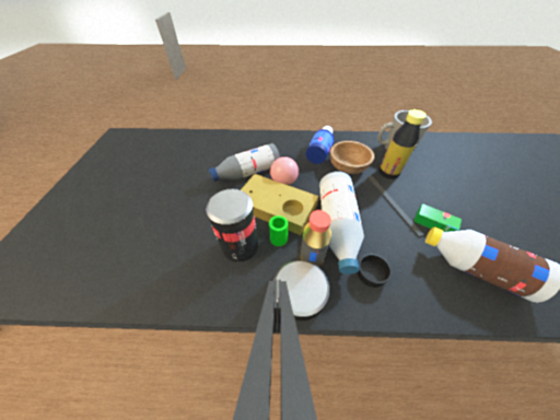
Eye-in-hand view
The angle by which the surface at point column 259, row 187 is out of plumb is 90°.
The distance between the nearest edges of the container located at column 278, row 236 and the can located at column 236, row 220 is 2.4 cm.
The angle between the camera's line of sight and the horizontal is 50°.
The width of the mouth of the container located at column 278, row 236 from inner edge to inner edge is 2.4 cm.
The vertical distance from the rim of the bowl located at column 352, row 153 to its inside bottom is 3.6 cm.
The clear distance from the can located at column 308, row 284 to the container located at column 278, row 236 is 5.0 cm.
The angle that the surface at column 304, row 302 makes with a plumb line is 90°.
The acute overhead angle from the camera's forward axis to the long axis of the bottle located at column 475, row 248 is 57°.
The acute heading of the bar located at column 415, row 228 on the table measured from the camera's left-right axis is 72°.
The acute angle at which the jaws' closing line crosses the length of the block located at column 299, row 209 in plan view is 26°.
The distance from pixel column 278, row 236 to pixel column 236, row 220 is 10.8 cm.
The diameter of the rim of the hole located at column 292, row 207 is 4.2 cm.
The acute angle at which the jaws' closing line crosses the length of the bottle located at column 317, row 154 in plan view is 69°.
